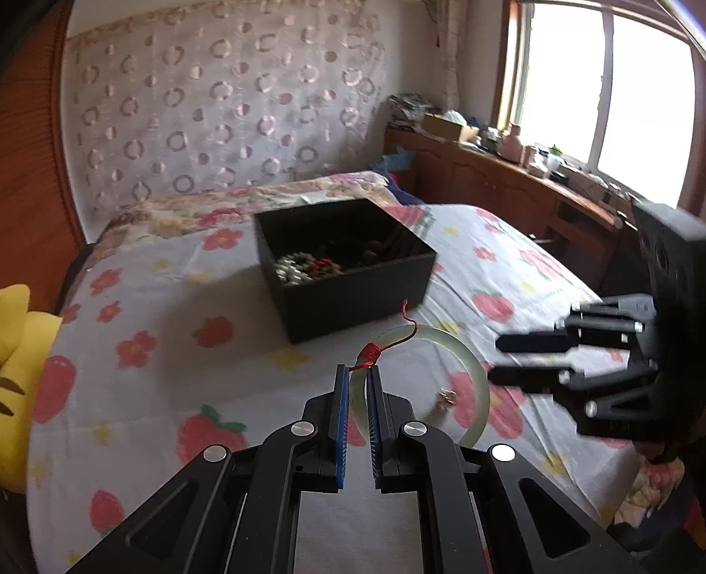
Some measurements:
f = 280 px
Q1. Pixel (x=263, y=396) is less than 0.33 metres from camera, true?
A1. yes

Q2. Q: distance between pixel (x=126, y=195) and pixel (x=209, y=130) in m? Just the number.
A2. 0.8

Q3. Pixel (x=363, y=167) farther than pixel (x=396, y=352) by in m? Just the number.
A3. 2.0

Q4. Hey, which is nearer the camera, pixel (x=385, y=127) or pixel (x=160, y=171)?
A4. pixel (x=160, y=171)

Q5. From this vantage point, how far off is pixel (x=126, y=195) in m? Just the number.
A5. 1.5

